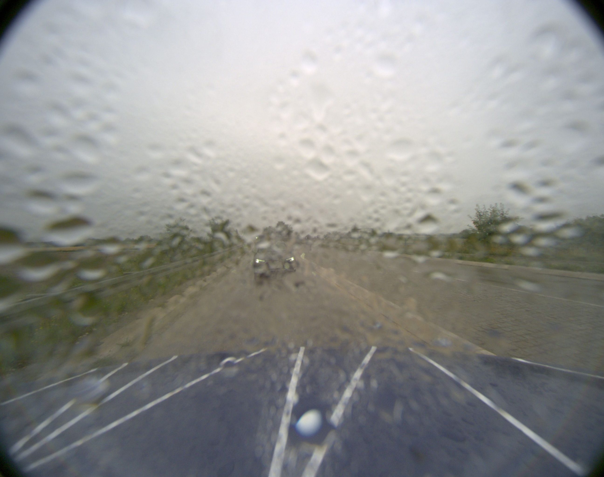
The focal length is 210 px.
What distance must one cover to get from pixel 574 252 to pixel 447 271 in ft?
18.4

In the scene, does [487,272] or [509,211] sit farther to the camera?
[509,211]

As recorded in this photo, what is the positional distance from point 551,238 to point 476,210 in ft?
14.6

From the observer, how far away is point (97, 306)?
11.9ft

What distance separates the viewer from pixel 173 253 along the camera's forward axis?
2021 centimetres

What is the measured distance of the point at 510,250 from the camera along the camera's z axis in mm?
14676

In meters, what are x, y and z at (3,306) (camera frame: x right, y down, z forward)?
(-8.65, 1.89, 6.12)

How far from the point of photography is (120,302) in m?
4.74

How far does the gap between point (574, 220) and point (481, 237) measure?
5.04m

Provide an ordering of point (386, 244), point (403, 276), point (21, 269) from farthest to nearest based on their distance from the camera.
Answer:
point (21, 269) > point (386, 244) > point (403, 276)

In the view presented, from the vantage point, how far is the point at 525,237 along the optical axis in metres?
14.8

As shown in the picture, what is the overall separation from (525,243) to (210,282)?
20391 millimetres

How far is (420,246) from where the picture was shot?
20635mm

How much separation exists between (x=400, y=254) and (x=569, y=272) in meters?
8.75

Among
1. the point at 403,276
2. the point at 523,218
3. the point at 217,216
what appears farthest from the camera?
the point at 217,216

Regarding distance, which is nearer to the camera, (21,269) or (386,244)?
(386,244)

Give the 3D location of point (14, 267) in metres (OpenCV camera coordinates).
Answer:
(-87.37, 8.14, 64.20)

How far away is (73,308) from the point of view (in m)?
3.27

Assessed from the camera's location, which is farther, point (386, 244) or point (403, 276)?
point (386, 244)

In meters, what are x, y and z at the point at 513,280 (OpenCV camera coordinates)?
(9.47, 1.79, 9.56)

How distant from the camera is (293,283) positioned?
7.85 metres

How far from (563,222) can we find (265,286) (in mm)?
20926

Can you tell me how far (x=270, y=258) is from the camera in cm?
832
